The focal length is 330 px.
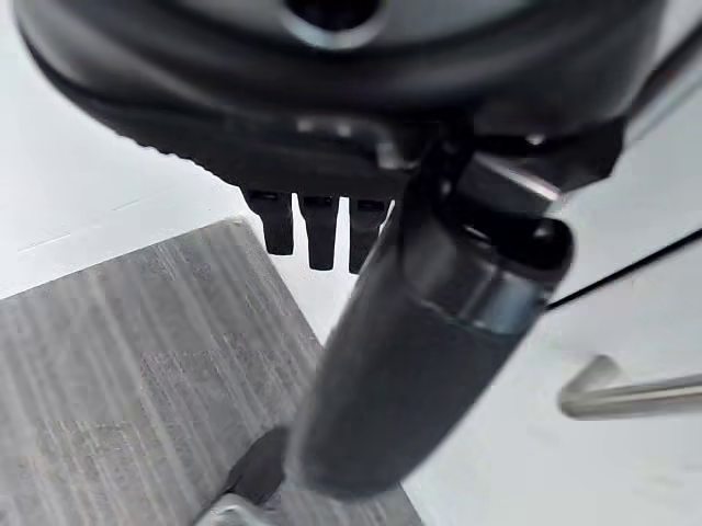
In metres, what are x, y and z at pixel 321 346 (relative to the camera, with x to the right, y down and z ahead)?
(-0.086, 0.138, 0.641)

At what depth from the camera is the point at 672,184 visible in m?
0.12

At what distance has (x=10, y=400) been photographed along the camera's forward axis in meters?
0.49

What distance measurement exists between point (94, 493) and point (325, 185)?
26.04 inches

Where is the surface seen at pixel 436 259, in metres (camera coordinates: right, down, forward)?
(0.011, -0.002, 0.052)

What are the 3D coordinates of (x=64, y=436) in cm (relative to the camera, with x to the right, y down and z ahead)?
(-45.4, 24.3, 49.7)

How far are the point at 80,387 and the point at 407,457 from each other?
65.5 cm

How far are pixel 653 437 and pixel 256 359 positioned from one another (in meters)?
0.57

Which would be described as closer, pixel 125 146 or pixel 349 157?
pixel 349 157

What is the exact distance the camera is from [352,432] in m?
0.07

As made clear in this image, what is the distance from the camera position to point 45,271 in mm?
545

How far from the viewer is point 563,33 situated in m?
0.04

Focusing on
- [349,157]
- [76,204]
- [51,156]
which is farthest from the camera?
[76,204]

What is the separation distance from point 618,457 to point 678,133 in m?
0.15

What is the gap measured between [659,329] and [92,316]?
72.3 cm

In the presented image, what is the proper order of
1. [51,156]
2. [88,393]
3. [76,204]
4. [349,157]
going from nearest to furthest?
[349,157], [51,156], [76,204], [88,393]

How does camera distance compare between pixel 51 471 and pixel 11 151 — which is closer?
pixel 11 151

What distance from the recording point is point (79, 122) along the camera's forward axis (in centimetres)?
38.3

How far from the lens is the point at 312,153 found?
0.06 m

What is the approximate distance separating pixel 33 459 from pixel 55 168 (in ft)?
1.38

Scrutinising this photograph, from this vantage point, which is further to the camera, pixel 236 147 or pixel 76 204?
pixel 76 204

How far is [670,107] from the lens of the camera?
0.10 meters

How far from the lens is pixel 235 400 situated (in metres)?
0.57
